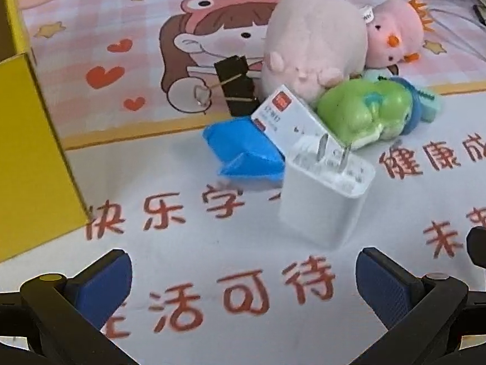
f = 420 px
Taking the pink chick plush near (x=397, y=32) as the reference point, is the black binder clip to the right or to the left in the picture? Left.
Which horizontal direction in the frame leads the pink chick plush near (x=397, y=32) to the small white box near (x=286, y=115)? Left.
To get to the white plug charger, must the black binder clip move right or left in the picture? Right.
I'm trying to figure out the layout here. Is the pink pig plush near (x=314, y=43) on the left or the right of the pink chick plush near (x=397, y=32) in the photo? Left.
Toward which side of the frame must the small white box near (x=286, y=115) be moved to get to the green toy? Say left or right. Right.
